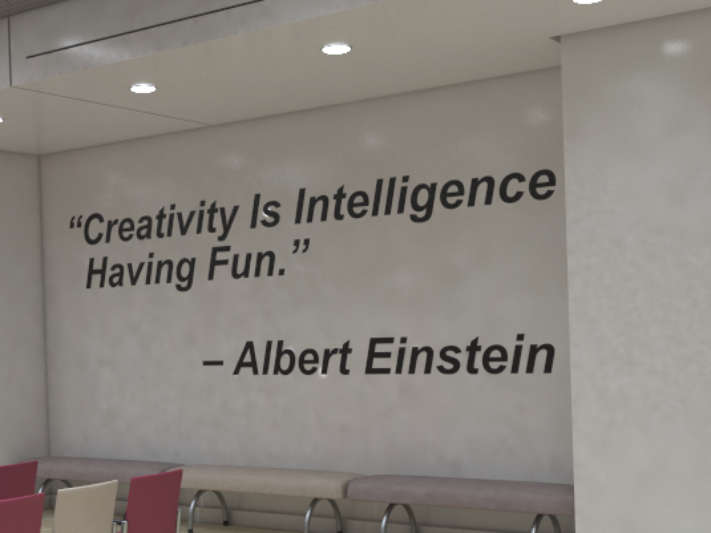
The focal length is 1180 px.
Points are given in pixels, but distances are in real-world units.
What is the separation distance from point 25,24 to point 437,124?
10.4ft

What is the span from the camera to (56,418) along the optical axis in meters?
11.4

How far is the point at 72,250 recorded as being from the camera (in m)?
11.3

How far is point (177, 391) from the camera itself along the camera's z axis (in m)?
10.6

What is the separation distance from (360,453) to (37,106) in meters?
3.78

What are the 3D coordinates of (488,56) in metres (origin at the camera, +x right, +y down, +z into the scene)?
(0.89, -1.42, 8.28)

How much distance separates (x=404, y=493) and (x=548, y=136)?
279cm

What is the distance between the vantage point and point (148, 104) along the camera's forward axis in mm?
9271

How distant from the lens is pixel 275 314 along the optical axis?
32.8 feet

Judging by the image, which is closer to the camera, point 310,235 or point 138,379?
point 310,235

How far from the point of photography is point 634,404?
24.7ft

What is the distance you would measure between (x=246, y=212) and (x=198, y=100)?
130cm

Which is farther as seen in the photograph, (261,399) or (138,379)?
(138,379)

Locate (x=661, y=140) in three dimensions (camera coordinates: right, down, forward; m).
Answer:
(1.85, -0.76, 7.49)

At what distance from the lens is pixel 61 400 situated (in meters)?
11.3

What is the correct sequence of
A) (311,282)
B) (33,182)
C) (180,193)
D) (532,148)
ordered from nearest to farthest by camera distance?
(532,148) < (311,282) < (180,193) < (33,182)

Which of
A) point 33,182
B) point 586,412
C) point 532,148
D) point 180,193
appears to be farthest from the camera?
point 33,182

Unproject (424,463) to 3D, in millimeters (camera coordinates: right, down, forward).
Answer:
(536, 1535, 9225)

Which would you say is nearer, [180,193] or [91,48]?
[91,48]

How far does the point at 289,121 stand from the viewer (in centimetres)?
999

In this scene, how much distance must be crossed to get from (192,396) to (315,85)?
10.4ft

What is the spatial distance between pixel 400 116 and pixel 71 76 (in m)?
2.66

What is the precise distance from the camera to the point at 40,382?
37.3ft
